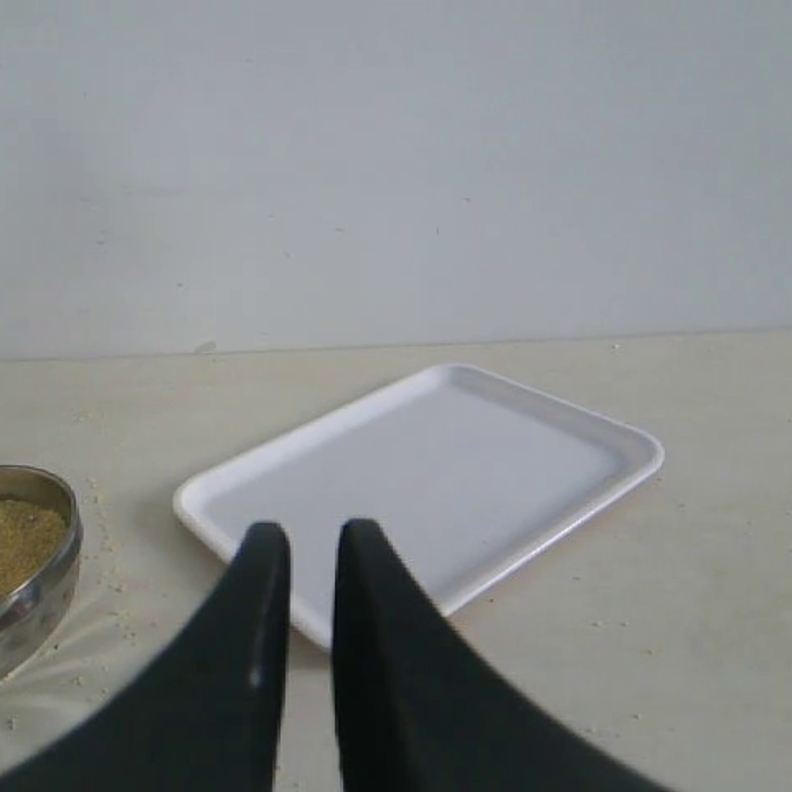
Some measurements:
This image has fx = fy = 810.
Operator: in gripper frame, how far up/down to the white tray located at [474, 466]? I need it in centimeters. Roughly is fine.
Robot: Move 17 cm down.
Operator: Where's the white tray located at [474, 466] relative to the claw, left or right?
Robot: Right.
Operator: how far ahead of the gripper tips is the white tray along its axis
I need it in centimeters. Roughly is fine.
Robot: Estimated 36 cm.
